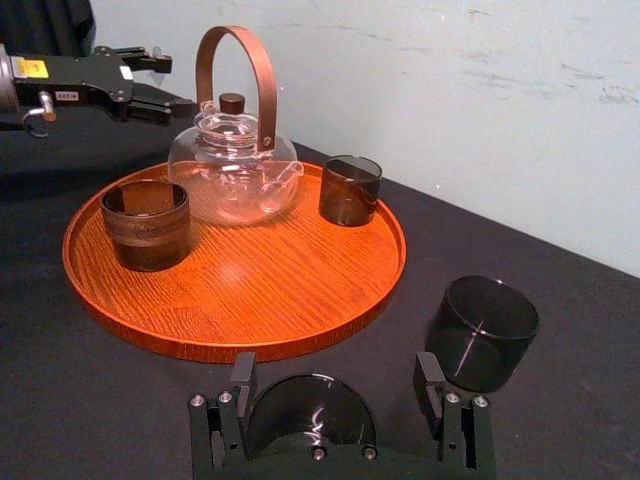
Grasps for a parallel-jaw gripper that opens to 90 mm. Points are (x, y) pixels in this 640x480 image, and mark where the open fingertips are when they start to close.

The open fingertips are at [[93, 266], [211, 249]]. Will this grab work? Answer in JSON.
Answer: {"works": false, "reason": "slips"}

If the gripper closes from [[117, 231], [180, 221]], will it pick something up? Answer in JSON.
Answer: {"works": false, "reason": "too_narrow"}

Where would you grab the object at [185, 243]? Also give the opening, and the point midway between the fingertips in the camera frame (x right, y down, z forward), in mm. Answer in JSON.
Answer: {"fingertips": [[94, 233], [201, 219]], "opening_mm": 90, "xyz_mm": [-155, -18, 353]}

